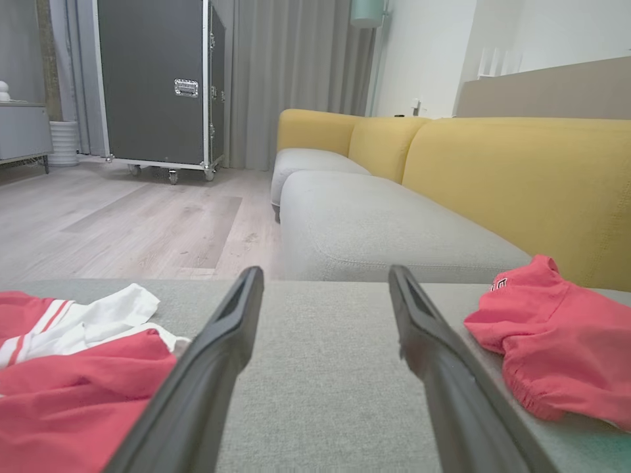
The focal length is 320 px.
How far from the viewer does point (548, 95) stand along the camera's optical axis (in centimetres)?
118.2

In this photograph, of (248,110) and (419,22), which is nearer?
(419,22)

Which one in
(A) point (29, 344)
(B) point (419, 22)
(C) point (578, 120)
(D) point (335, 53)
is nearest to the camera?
(A) point (29, 344)

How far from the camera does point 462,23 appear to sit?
1753 millimetres

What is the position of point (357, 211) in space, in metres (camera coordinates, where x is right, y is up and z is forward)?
(0.110, 0.065, 0.849)

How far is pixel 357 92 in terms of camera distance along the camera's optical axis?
3.46m

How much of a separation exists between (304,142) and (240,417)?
269.2 centimetres

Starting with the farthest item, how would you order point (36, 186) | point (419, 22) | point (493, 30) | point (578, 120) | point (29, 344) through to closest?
point (419, 22), point (36, 186), point (493, 30), point (578, 120), point (29, 344)

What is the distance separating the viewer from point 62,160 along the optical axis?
102.87 inches

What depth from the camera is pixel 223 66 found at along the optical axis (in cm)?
296.8

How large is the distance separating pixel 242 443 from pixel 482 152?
1135mm

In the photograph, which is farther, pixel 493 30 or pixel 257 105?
pixel 257 105

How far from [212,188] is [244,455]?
8.158 ft

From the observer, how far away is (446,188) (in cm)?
125.2

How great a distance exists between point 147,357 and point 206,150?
7.994 feet

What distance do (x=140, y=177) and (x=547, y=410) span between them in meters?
2.87

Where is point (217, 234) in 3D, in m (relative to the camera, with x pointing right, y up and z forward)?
(-0.478, 0.007, 1.580)

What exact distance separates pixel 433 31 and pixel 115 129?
2.25m

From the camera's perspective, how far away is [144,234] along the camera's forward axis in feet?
4.89

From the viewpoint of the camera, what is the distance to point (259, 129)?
11.261 feet

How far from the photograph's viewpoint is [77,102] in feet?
10.19

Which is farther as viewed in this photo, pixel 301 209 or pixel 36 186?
pixel 36 186

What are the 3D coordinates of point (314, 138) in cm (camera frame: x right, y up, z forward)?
(-0.7, 81.9, 273.4)
